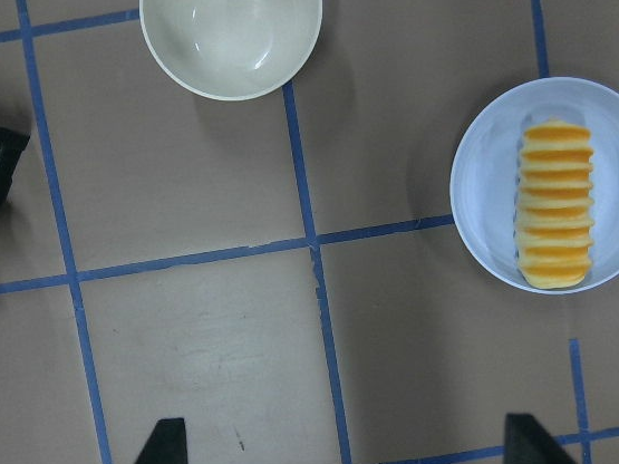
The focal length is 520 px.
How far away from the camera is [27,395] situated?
51.3 cm

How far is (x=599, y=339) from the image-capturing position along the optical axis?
20.36 inches

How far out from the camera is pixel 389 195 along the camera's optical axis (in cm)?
50.5

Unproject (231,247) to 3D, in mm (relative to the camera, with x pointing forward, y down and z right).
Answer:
(506, 15, -77)

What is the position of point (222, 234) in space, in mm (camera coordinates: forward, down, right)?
(505, 3, -85)

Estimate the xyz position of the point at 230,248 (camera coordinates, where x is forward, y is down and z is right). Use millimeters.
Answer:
(506, 16, -78)

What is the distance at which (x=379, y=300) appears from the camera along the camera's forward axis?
1.677 ft

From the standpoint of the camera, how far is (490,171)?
1.650 ft

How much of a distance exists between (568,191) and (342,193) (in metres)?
0.201

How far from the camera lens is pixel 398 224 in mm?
507

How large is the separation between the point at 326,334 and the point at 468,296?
0.146 m

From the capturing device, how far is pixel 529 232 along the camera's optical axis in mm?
476

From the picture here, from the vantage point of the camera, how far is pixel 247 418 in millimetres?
516

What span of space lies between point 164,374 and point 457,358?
0.293 meters

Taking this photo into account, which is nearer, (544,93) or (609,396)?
(544,93)

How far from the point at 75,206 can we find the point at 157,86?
142 millimetres

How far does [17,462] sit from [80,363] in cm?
12.5

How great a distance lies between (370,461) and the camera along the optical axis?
20.48 inches

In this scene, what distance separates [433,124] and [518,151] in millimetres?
85
